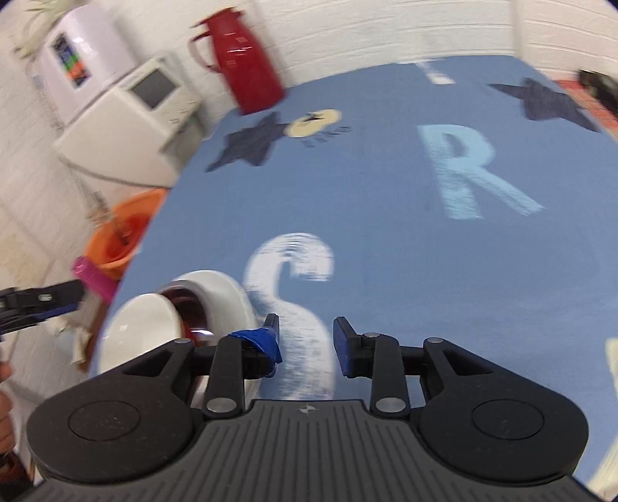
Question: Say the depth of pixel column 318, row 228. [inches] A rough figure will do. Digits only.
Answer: 13

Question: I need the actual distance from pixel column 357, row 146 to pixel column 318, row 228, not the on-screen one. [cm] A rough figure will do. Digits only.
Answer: 17

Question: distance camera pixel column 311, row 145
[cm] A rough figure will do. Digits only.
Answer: 47

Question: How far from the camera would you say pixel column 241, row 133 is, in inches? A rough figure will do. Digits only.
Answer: 24

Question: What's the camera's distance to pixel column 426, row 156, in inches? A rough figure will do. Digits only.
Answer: 14

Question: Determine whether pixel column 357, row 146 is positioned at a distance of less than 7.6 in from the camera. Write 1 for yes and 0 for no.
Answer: 0

